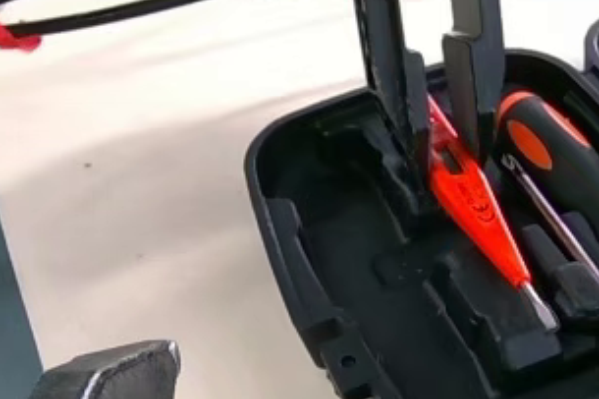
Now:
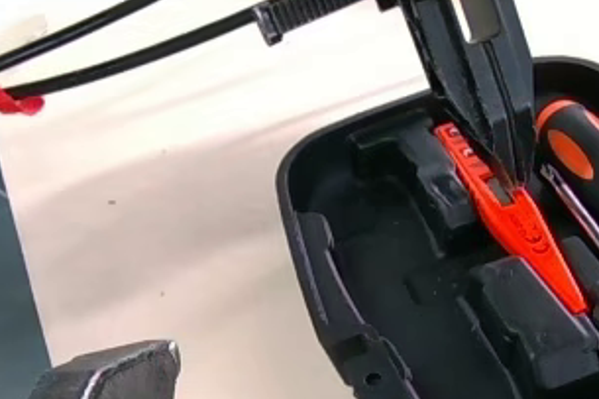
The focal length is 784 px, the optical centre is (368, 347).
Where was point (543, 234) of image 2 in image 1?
[505, 222]
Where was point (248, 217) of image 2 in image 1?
[215, 201]
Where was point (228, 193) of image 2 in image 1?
[194, 178]
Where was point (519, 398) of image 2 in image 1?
[484, 378]
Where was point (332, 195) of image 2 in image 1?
[299, 181]
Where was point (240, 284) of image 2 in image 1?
[209, 268]
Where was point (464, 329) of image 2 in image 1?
[431, 313]
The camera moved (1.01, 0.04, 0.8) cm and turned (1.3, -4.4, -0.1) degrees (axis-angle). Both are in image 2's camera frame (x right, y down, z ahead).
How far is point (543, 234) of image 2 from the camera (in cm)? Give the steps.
Match in image 1: (505, 222)
Lens distortion: small
With the camera's turn undone = (505, 222) rotated by (-1.3, 4.4, 0.1) degrees = (568, 239)
Parallax in x = 568 - 543 = 25 px
Pixels from centre = 568 - 368 = 200 px
Depth = (focal length * move right - pixels from centre * move ahead) / parallax = (784 * 1.01 - 200 * 0.8) / 25 = (791.84 - 160) / 25 = 631.84 / 25 = 25.3 cm
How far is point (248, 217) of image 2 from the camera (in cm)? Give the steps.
Match in image 1: (215, 201)
Lens distortion: small
With the camera's turn undone = (215, 201) rotated by (-1.3, 4.4, 0.1) degrees = (277, 221)
Parallax in x = 277 - 248 = 29 px
Pixels from centre = 277 - 368 = -91 px
Depth = (focal length * move right - pixels from centre * move ahead) / parallax = (784 * 1.01 - (-91) * 0.8) / 29 = (791.84 - (-72.8)) / 29 = 864.64 / 29 = 29.8 cm
